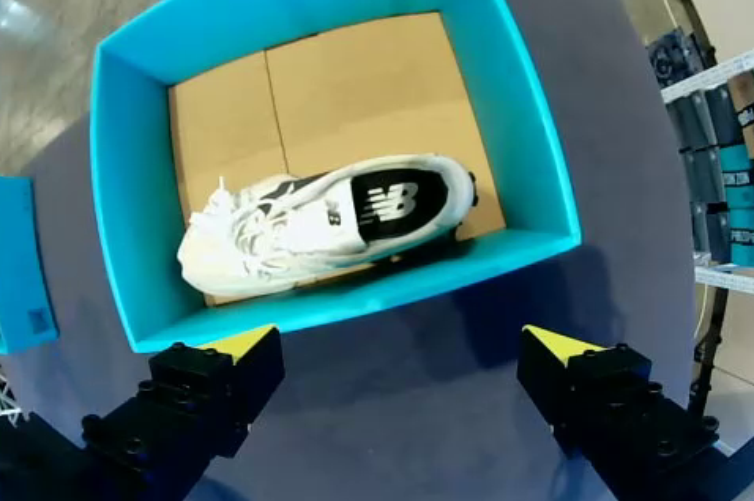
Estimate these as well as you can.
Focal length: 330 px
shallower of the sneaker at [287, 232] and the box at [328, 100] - the sneaker
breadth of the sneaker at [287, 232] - 7.1 centimeters
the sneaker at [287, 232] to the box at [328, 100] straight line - 16.8 centimeters
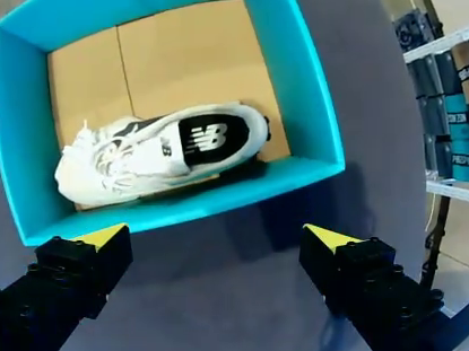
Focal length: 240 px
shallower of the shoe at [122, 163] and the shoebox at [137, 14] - the shoe
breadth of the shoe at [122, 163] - 7.4 centimeters
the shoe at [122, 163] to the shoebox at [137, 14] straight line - 23.7 centimeters
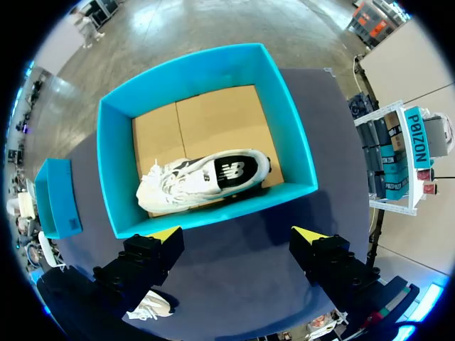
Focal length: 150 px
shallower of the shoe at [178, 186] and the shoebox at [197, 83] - the shoe
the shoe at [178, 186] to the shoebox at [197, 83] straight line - 23.8 centimeters
